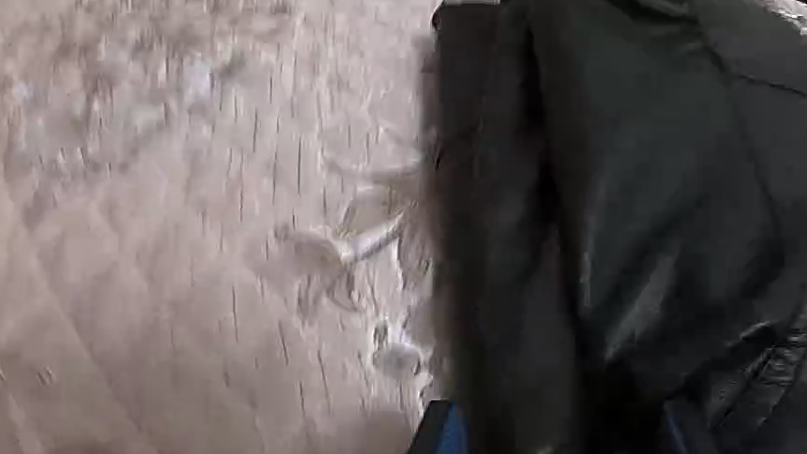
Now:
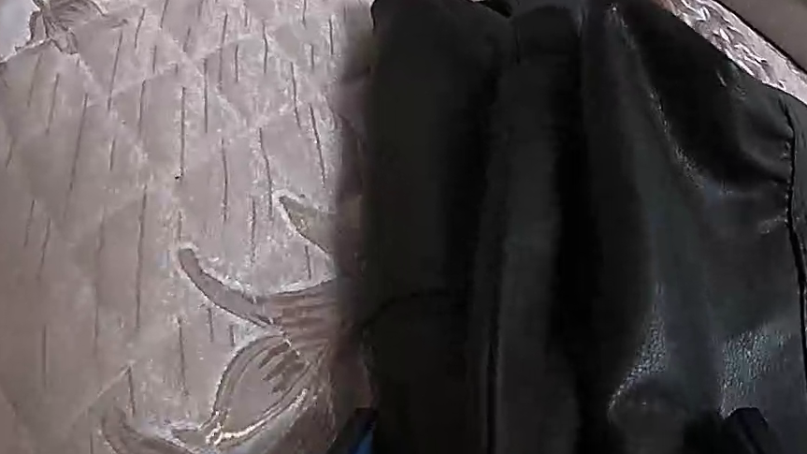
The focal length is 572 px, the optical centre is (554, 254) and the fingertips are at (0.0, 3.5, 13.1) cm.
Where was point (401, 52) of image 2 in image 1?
[451, 46]
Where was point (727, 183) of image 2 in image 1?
[647, 26]
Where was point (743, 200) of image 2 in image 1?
[664, 36]
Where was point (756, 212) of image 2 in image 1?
[677, 43]
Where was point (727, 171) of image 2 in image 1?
[646, 18]
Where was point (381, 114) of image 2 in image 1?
[438, 76]
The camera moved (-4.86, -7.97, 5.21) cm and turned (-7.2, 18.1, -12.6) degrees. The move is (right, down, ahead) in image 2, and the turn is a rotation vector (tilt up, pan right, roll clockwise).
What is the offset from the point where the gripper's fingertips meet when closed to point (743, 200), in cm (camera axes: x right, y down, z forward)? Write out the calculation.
Match in image 1: (664, 36)
Lens distortion: small
With the camera's turn undone = (664, 36) rotated by (7.2, -18.1, 12.6) degrees = (538, -34)
Disparity in y = -34 - 200 = -234 px
Pixels from centre = -34 - 254 = -288 px
Depth = (focal length * move down - pixels from centre * move ahead) / disparity = (572 * (-7.97) - (-288) * 5.21) / (-234) = (-4558.84 - (-1500.48)) / (-234) = -3058.36 / (-234) = 13.1 cm
Right of the camera ≈ 4.5 cm
Down from the camera ≈ -1.3 cm
Offset = (right, down, depth) - fingertips = (4.5, -1.3, 13.1) - (0.0, 3.5, 13.1) = (4.5, -4.8, 0.0) cm
If I closed now, would that point be between the fingertips? no
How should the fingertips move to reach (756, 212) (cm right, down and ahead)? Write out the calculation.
Match in image 1: (677, 43)
Lens distortion: small
With the camera's turn undone = (677, 43) rotated by (7.2, -18.1, 12.6) degrees = (549, -22)
Disparity in y = -22 - 212 = -234 px
Pixels from centre = -22 - 254 = -276 px
Depth = (focal length * move down - pixels from centre * move ahead) / disparity = (572 * (-7.97) - (-276) * 5.21) / (-234) = (-4558.84 - (-1437.96)) / (-234) = -3120.88 / (-234) = 13.3 cm
Right of the camera ≈ 4.9 cm
Down from the camera ≈ -1.0 cm
Offset = (right, down, depth) - fingertips = (4.9, -1.0, 13.3) - (0.0, 3.5, 13.1) = (4.9, -4.5, 0.2) cm
If I closed now, would that point be between the fingertips? no
